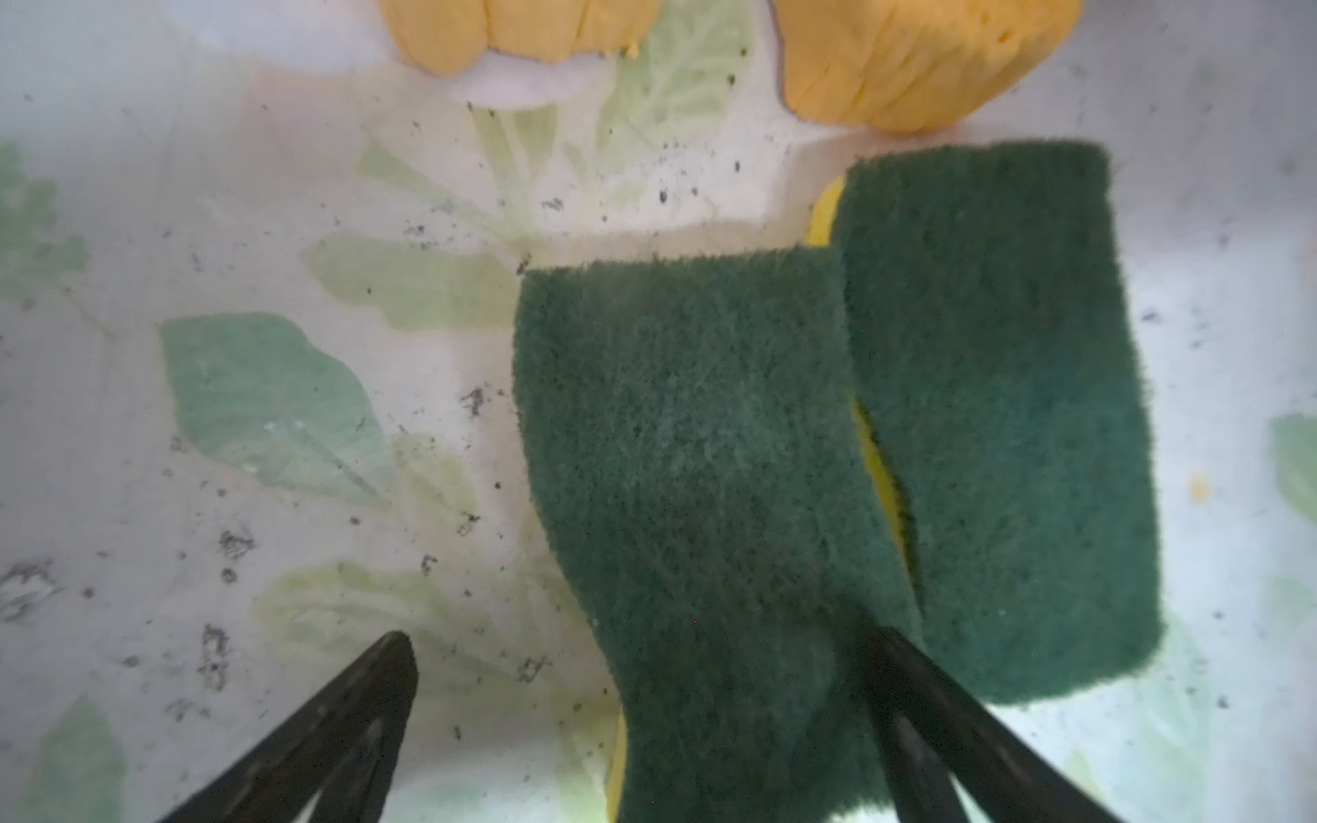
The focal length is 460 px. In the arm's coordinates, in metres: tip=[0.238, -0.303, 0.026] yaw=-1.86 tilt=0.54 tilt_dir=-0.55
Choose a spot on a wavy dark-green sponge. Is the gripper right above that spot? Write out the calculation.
Wavy dark-green sponge: at (706, 501)
Spot straight below the gripper: (638, 664)
Gap right in the picture ≈ 0.011 m
Gap up in the picture ≈ 0.032 m
Picture right, in the arm's axes = (cos(yaw), sin(yaw)) = (cos(-1.86), sin(-1.86)) = (-0.285, -0.958)
Picture up, in the arm's axes = (-sin(yaw), cos(yaw)) = (0.958, -0.285)
Move = gap right × picture right + gap up × picture up = 0.011 × (-0.285, -0.958) + 0.032 × (0.958, -0.285) = (0.028, -0.020) m
New position = tip + move = (0.238, -0.303) + (0.028, -0.020) = (0.266, -0.323) m
Length of the move = √(0.028² + (-0.020)²) = 0.034 m
Lined up (within 0.02 m)? 0.034 ≥ 0.02, so no
